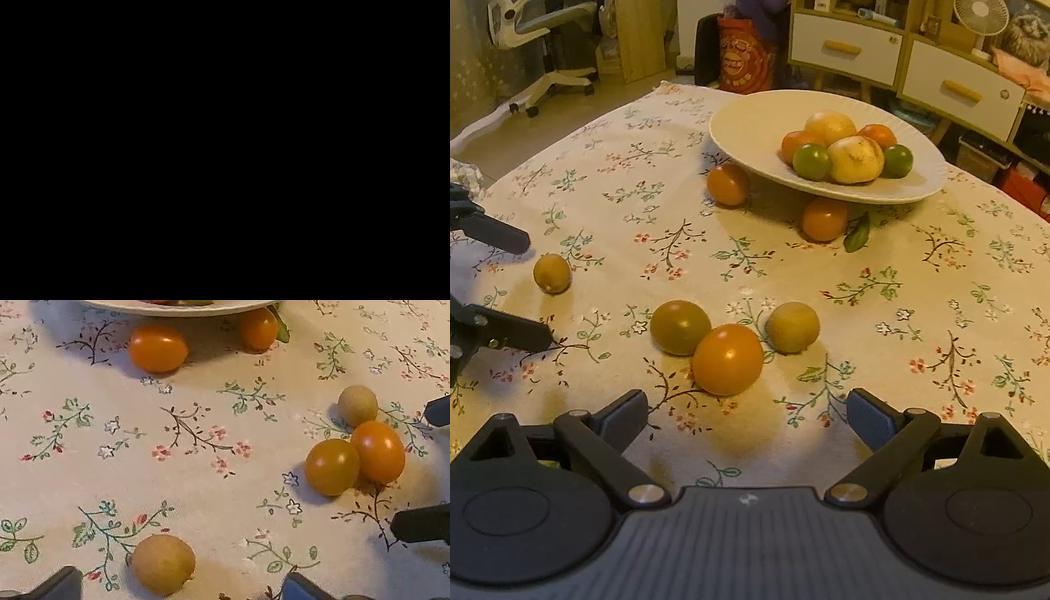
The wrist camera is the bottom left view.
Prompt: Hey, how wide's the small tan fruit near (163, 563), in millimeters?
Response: About 25 mm

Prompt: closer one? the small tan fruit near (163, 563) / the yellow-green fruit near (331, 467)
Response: The small tan fruit

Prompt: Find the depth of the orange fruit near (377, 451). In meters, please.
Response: About 0.190 m

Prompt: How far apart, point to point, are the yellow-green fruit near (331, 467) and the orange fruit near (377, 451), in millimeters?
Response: About 31 mm

